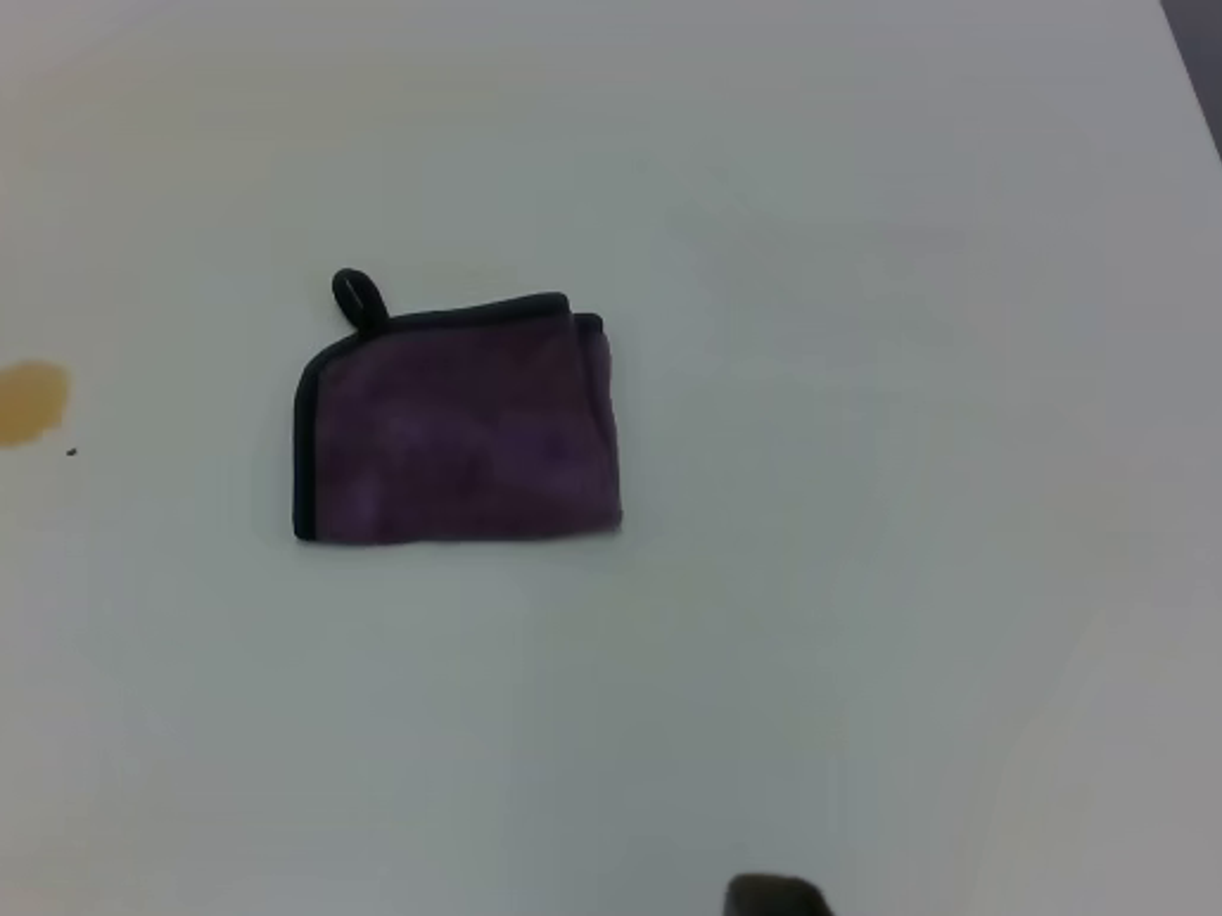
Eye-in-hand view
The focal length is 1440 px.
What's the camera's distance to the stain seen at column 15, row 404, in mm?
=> Somewhere near 597 mm.
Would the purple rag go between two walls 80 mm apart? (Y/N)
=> N
